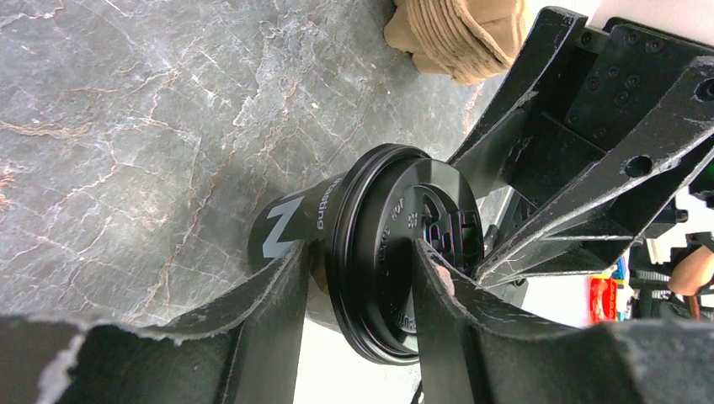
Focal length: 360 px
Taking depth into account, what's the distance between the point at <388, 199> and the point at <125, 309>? 13 cm
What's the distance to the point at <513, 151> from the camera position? 21 cm
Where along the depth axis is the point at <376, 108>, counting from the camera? 28 cm
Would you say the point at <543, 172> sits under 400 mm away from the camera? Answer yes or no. yes
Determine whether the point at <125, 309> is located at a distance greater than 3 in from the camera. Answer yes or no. yes
